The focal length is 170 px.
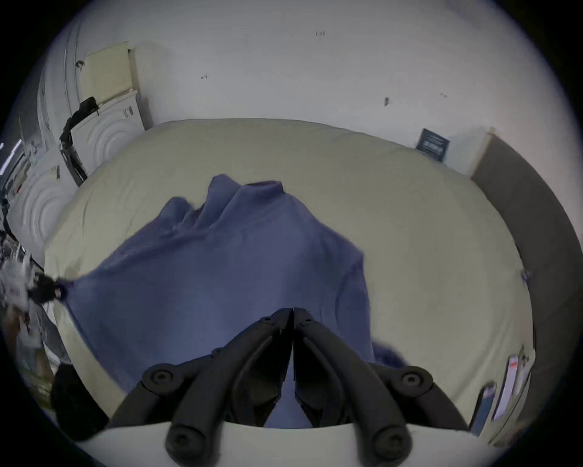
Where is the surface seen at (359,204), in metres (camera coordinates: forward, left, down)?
(0.333, -0.140, -0.060)

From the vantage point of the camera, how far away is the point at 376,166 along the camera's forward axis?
1.466 ft

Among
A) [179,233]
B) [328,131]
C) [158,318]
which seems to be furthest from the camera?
[328,131]

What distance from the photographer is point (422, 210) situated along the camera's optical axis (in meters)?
0.332

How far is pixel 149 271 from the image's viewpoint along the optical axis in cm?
21.6

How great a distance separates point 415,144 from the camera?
2.145 feet

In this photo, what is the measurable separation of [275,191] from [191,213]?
0.163 metres

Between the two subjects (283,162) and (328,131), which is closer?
(283,162)

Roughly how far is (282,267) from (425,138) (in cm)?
94.1

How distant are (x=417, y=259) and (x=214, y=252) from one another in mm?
344

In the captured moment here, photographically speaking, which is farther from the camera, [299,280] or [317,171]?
[317,171]

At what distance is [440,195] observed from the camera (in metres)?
0.382

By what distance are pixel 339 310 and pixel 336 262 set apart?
0.068m

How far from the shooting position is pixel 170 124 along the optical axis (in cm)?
78.4

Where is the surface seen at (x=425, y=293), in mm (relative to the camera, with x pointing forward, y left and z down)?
(215, -217, 96)

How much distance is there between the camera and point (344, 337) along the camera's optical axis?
183 mm

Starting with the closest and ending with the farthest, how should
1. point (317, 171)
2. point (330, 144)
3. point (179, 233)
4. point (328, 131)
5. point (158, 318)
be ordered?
1. point (158, 318)
2. point (179, 233)
3. point (317, 171)
4. point (330, 144)
5. point (328, 131)

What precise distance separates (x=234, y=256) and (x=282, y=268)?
0.073 metres

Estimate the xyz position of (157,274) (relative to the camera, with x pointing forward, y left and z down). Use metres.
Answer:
(0.217, 0.214, 0.064)

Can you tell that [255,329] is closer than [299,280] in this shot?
Yes

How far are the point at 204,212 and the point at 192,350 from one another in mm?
221

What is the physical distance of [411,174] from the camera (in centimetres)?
44.0

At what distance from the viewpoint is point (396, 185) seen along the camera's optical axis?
0.389m
